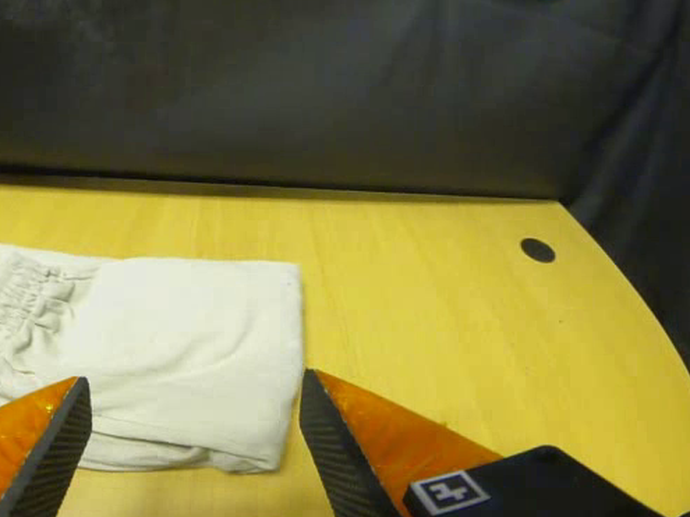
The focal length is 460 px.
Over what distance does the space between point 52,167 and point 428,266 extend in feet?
1.734

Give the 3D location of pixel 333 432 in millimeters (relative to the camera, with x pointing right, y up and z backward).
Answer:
(0, -60, -128)

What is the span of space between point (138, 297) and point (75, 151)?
11.73 inches

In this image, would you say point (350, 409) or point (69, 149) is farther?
point (69, 149)

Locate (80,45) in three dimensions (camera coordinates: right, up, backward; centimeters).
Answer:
(-28.9, 27.8, -38.8)

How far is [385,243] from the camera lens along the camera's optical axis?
56.9 centimetres

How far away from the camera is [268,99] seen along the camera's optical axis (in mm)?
508

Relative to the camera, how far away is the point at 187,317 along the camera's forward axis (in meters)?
0.358

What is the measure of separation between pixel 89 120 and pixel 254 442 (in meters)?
0.469

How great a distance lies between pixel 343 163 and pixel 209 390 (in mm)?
406

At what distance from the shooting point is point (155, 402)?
289 mm

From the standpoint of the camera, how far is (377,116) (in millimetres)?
556

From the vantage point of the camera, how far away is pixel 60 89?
1.388ft

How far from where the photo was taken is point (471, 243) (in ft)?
1.973

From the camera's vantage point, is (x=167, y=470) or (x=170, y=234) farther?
(x=170, y=234)

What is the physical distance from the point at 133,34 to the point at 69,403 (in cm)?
46.7

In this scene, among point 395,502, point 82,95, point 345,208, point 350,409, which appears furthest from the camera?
point 345,208

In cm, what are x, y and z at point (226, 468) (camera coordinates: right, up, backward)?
(-7.2, -17.9, -29.0)

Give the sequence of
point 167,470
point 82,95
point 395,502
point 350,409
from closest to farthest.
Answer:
1. point 395,502
2. point 350,409
3. point 167,470
4. point 82,95

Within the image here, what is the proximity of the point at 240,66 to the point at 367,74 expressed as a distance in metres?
0.157

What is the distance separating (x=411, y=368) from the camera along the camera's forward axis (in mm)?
418

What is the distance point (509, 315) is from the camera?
50.0 centimetres

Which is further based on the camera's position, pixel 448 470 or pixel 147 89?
pixel 147 89
